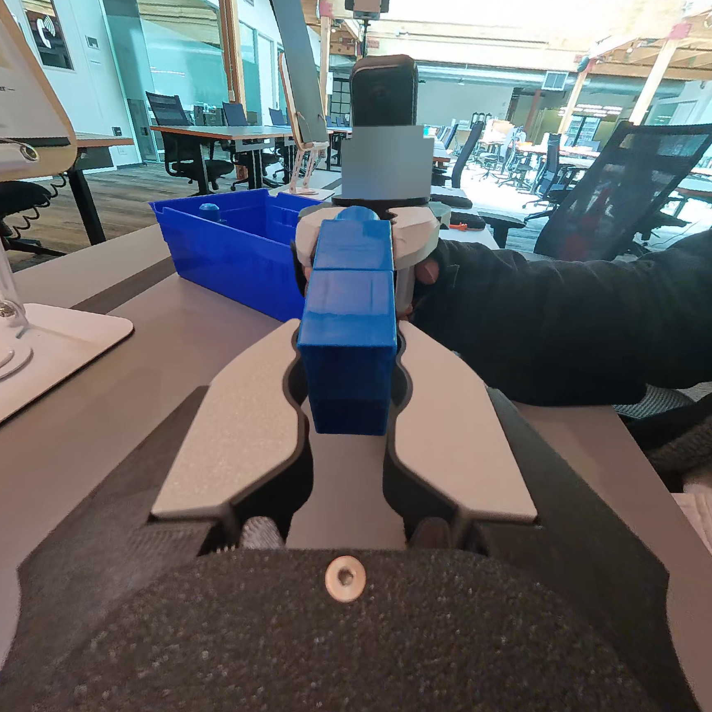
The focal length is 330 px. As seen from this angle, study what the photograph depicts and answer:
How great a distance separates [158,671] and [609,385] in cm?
40.2

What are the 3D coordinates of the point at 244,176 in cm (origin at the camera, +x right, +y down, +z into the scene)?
(-158.3, -256.5, 463.6)

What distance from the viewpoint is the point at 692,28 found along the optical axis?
4.657 metres

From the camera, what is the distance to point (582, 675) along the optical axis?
0.138 ft

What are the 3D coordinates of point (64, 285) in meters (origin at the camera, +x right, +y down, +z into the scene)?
(-0.390, -0.096, 0.437)

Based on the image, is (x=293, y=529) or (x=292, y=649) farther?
(x=293, y=529)

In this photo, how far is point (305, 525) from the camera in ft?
0.690

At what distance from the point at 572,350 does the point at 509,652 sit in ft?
1.093

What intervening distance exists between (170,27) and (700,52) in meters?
7.843

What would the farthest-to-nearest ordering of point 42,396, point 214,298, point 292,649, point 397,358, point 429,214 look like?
point 214,298
point 42,396
point 429,214
point 397,358
point 292,649

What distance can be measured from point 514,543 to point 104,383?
1.133 feet

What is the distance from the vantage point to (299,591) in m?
0.048

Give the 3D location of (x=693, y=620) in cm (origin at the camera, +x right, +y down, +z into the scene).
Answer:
(18.5, 14.4, 18.8)

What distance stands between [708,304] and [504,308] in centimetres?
17.4

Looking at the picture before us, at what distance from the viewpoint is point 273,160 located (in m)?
4.320

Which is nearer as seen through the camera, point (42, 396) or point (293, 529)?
point (293, 529)

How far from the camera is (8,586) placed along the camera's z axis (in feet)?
0.559

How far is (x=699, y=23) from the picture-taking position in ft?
15.105

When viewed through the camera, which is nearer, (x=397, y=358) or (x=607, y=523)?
(x=607, y=523)

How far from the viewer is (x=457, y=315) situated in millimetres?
305

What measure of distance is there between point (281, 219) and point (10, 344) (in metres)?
0.400

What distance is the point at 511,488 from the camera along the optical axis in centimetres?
6.7

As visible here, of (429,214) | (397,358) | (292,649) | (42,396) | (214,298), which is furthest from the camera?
(214,298)
